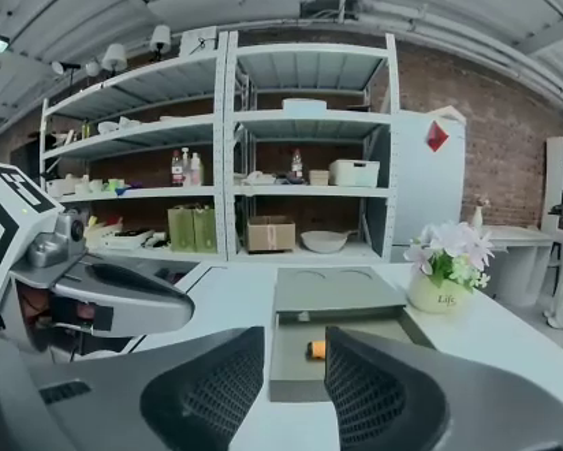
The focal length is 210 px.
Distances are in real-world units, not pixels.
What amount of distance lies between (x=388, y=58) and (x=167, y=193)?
1561 mm

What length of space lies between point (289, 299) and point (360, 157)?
5.198ft

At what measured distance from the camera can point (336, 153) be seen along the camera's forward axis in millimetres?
1645

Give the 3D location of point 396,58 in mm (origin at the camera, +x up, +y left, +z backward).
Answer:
(1584, -1057, -1464)

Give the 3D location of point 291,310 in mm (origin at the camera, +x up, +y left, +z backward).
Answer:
(-141, -16, -326)

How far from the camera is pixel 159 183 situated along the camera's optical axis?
4.181 feet

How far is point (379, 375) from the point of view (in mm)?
66

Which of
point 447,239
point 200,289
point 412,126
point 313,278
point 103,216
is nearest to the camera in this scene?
point 447,239

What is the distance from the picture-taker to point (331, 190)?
110.4 centimetres

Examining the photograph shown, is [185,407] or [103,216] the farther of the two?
[103,216]

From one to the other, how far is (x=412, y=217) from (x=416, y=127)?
1.852ft

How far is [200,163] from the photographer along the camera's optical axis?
4.226ft

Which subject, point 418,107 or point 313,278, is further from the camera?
point 418,107

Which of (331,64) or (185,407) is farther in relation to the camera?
(331,64)

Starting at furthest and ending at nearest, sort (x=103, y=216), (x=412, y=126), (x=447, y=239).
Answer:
(x=103, y=216) > (x=412, y=126) > (x=447, y=239)

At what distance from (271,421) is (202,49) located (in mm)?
1701

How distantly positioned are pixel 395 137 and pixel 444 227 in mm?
884

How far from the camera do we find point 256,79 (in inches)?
55.17

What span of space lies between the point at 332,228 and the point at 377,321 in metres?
1.464

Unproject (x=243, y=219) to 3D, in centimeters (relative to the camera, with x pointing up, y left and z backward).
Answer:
(5.2, 31.6, -172.5)

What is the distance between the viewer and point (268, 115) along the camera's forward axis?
106.2 cm

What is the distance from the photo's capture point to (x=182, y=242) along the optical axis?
4.226 feet

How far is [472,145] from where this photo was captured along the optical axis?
4.968ft
